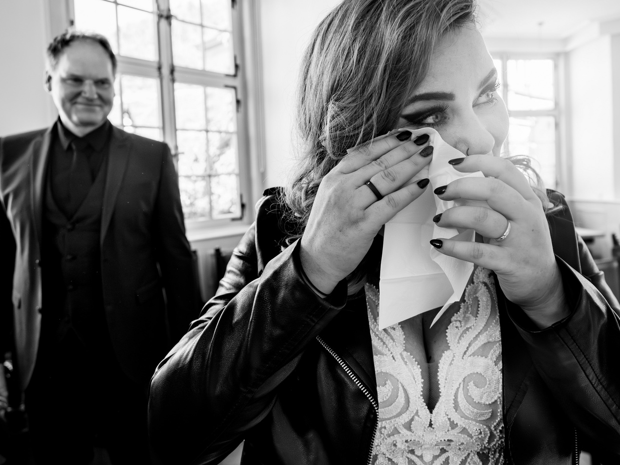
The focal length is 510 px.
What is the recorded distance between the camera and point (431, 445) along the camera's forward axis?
2.43 ft

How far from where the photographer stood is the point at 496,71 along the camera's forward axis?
739 mm

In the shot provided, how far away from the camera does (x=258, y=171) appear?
4926 mm

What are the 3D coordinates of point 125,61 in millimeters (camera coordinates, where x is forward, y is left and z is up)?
(3821, 1359, 1264)

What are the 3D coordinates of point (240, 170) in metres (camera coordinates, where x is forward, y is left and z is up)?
(4.89, 0.65, 0.58)

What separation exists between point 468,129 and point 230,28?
451cm

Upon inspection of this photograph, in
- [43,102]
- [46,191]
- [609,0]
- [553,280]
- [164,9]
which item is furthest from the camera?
[609,0]

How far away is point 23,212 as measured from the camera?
186 cm

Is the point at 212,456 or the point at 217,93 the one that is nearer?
the point at 212,456

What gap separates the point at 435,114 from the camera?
700 mm

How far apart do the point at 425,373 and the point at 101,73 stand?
5.89 ft

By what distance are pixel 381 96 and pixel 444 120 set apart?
0.30 ft

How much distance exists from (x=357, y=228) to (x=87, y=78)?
1.76m

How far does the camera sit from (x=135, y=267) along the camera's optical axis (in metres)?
1.96

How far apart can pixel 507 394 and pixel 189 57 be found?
4.22 m

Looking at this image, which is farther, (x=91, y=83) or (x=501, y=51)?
(x=501, y=51)

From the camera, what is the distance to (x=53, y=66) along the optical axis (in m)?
2.04

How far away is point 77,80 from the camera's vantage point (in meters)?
1.99

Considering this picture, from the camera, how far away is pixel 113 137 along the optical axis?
2.06m

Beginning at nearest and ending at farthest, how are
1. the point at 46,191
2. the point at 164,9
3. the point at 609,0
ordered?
1. the point at 46,191
2. the point at 164,9
3. the point at 609,0

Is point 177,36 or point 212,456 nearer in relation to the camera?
point 212,456

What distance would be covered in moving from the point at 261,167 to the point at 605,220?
17.0 feet

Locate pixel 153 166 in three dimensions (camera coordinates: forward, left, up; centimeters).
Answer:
(208, 63, 26)
